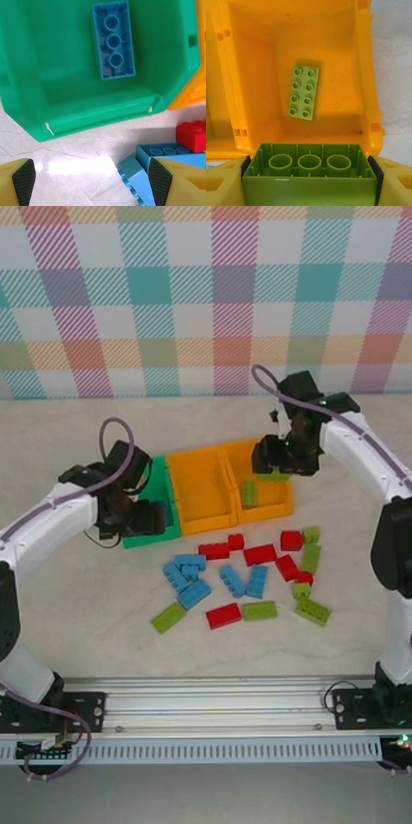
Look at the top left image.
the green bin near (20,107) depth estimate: 9.1 centimetres
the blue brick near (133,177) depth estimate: 16.8 centimetres
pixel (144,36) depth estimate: 14.7 centimetres
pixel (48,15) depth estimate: 15.3 centimetres
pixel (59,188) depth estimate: 18.6 centimetres
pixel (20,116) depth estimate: 9.5 centimetres
